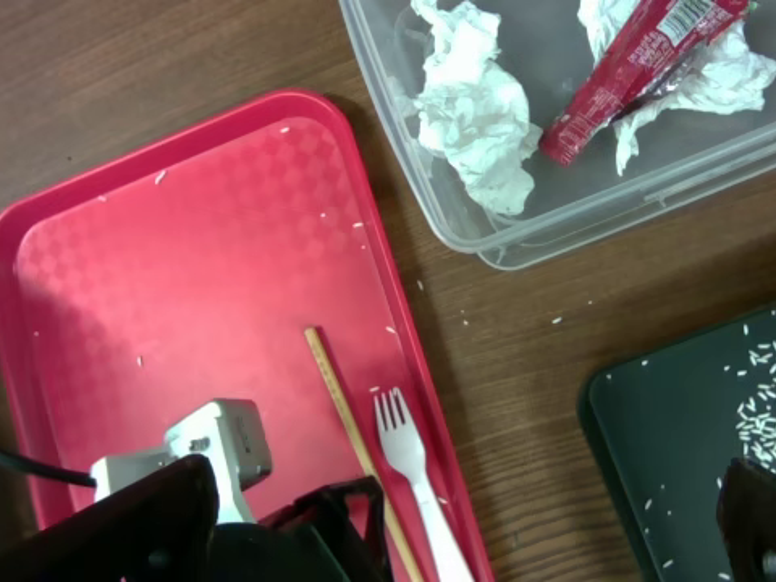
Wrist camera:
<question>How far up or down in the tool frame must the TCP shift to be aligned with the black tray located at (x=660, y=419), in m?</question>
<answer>down by 0.130 m</answer>
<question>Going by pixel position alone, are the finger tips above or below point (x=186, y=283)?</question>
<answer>below</answer>
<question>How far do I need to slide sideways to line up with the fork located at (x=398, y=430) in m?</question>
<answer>left by 0.045 m</answer>
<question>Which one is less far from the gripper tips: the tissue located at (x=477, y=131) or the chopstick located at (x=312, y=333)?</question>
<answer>the tissue</answer>
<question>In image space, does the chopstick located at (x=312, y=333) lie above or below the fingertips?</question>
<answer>above</answer>
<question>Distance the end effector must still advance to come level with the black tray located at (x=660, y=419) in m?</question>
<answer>0.182 m</answer>
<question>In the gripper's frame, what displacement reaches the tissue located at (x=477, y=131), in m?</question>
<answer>right by 0.004 m / up by 0.029 m / forward by 0.233 m</answer>
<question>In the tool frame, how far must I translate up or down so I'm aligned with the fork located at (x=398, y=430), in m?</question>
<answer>down by 0.148 m</answer>
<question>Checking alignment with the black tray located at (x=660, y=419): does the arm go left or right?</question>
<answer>right</answer>
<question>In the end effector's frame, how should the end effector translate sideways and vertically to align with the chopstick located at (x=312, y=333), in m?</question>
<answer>left by 0.104 m / down by 0.100 m</answer>
